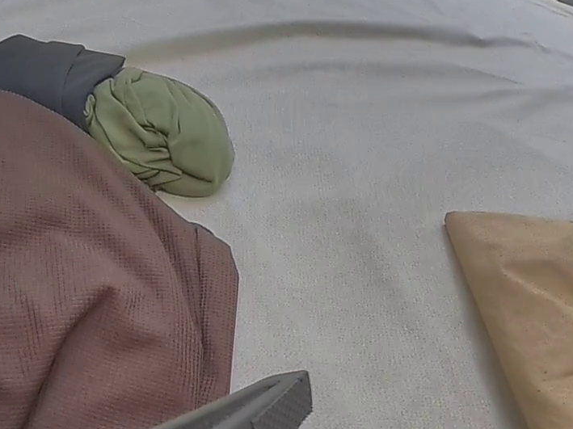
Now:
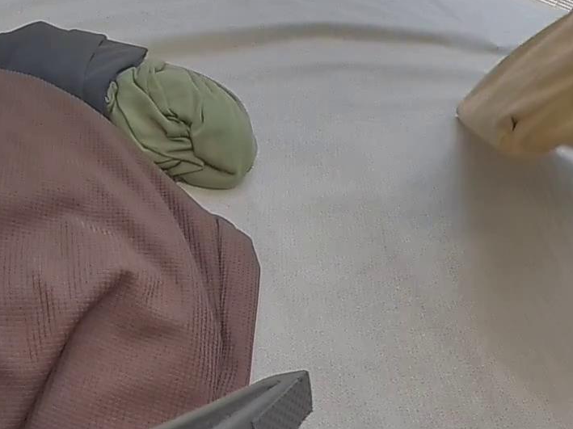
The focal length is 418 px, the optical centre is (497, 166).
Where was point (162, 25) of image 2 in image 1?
[140, 29]
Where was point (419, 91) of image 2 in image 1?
[398, 89]
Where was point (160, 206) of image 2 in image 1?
[140, 219]
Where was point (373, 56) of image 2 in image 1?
[352, 53]
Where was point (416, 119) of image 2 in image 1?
[394, 118]
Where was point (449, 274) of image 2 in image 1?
[425, 275]
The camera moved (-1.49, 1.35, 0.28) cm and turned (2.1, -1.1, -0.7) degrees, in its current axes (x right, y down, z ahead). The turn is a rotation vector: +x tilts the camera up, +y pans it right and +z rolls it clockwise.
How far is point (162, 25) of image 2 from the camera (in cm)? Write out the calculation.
Same point in image 1: (140, 29)
Lens distortion: too large to triangulate
Depth by eye ≈ 36.5 cm
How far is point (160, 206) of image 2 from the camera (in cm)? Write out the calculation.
Same point in image 1: (140, 219)
Lens distortion: too large to triangulate
Depth by eye ≈ 21.0 cm
